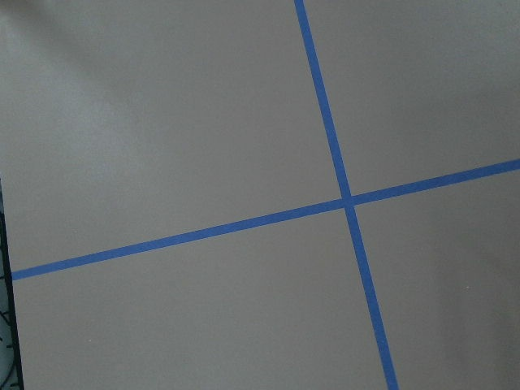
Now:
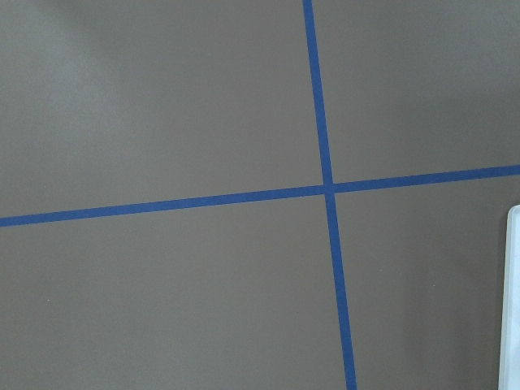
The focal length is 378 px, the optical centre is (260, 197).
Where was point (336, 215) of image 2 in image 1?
[359, 227]
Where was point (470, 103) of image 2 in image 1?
[480, 99]
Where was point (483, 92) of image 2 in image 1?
[492, 86]
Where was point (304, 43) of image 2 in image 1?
[305, 62]
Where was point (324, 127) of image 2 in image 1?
[335, 141]
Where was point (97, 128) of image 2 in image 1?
[117, 170]
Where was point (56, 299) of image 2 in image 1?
[97, 338]
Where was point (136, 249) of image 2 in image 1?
[168, 282]
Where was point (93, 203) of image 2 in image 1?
[121, 242]
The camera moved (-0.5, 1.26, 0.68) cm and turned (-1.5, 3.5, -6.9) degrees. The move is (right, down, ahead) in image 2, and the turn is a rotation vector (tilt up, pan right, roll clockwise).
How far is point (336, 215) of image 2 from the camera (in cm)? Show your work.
In image 1: (359, 227)
Lens distortion: small
Corrected for the turn = (359, 227) rotated by (1.5, -3.5, 6.9) degrees = (331, 227)
Shift in y = 227 − 215 = 12 px
Pixels from centre = 227 − 197 = 30 px
Depth = (focal length × move down − pixels from centre × move ahead) / shift = (378 × 1.26 − 30 × 0.68) / 12 = (476.28 − 20.4) / 12 = 455.88 / 12 = 38.0 cm
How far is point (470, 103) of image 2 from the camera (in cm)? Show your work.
In image 1: (480, 99)
Lens distortion: small
Corrected for the turn = (480, 99) rotated by (1.5, -3.5, 6.9) degrees = (462, 117)
Shift in y = 117 − 103 = 14 px
Pixels from centre = 117 − 197 = -80 px
Depth = (focal length × move down − pixels from centre × move ahead) / shift = (378 × 1.26 − (-80) × 0.68) / 14 = (476.28 − (-54.4)) / 14 = 530.68 / 14 = 37.9 cm
